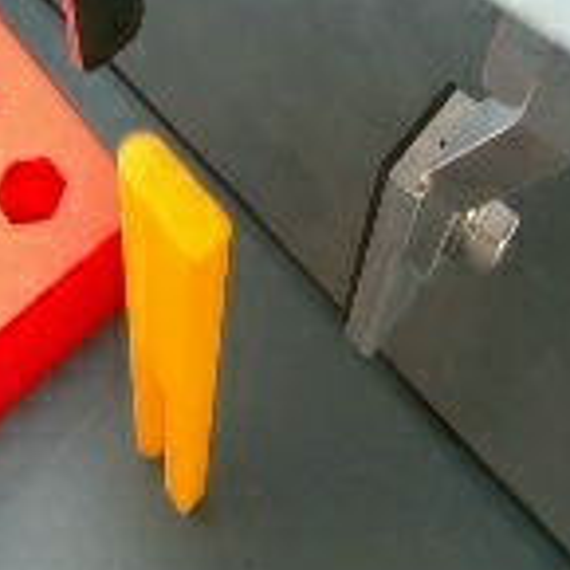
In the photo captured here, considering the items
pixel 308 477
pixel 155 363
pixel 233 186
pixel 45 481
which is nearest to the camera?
pixel 155 363

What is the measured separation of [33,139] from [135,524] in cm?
15.6

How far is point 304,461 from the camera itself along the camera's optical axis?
0.307 metres

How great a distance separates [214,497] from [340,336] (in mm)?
98

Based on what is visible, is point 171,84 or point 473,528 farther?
point 171,84

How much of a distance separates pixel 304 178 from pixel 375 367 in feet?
0.283

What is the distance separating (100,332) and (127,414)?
0.131ft

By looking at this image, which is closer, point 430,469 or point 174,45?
point 430,469

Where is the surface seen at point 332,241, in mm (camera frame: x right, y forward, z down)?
(25, 341, -18)

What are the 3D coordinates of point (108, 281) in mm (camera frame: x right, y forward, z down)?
(-90, 304, -1)

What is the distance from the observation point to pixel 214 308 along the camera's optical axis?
186 millimetres

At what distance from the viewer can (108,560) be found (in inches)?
10.62

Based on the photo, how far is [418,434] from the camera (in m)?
0.323

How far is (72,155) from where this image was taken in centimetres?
30.5

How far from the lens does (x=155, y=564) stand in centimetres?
27.3

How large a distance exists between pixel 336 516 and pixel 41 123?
212mm

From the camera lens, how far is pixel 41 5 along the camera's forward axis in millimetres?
426

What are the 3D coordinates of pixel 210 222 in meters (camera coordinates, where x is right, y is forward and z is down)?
(-0.021, 0.170, -0.013)

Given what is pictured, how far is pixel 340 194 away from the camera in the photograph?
0.339m

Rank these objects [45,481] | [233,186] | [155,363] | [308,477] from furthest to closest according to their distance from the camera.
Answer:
[233,186] → [308,477] → [45,481] → [155,363]

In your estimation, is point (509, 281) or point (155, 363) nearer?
point (155, 363)

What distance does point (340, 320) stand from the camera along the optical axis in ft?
1.135

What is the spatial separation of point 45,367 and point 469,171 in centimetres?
24.7
